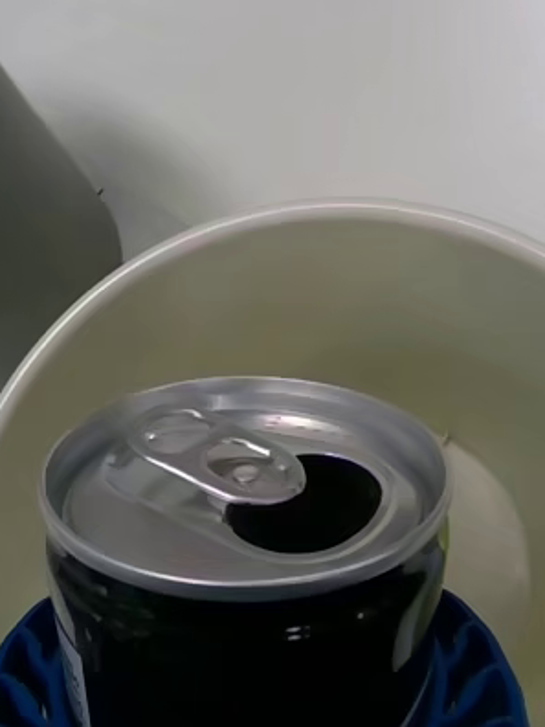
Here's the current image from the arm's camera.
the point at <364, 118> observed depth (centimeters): 45.7
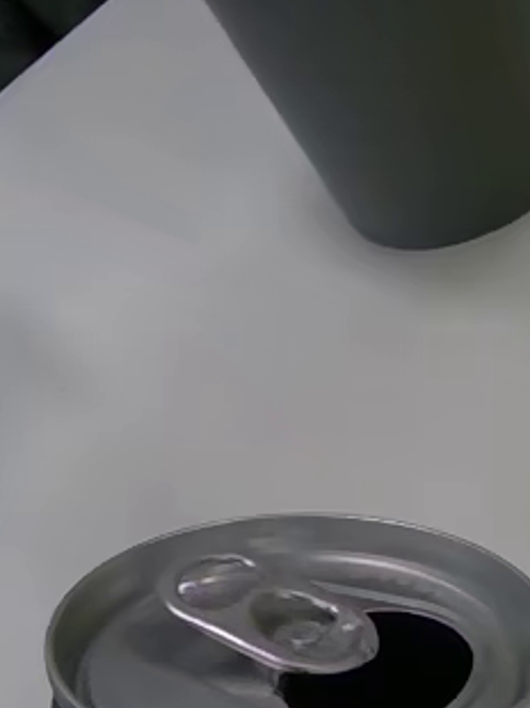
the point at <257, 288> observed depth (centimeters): 58.8
